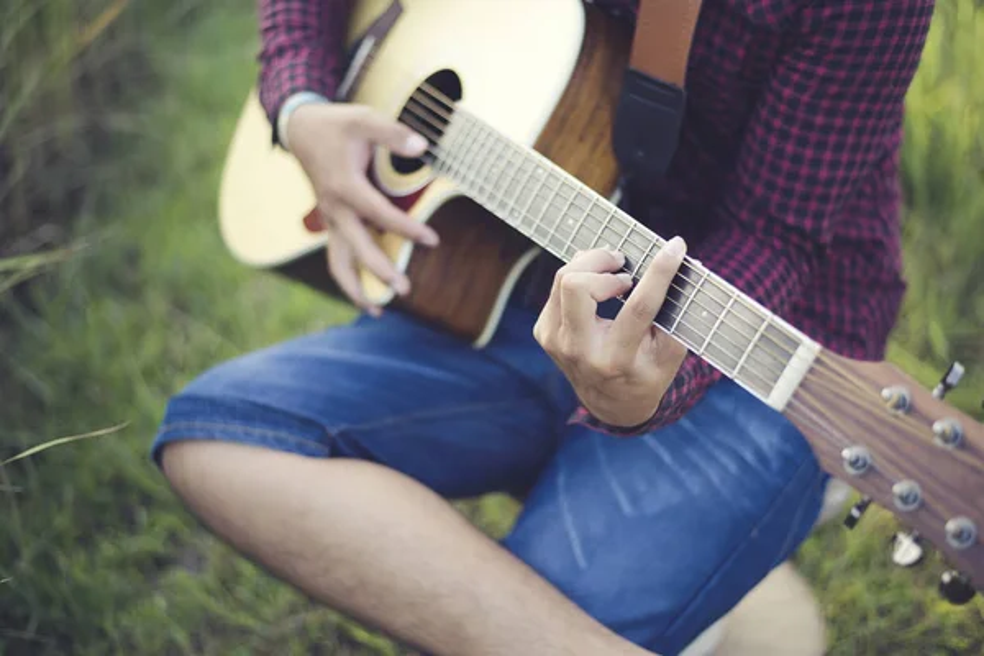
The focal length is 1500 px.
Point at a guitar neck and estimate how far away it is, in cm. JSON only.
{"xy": [614, 228], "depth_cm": 138.1}
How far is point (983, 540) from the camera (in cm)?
126.7
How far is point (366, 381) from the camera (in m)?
1.639
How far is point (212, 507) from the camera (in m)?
1.579
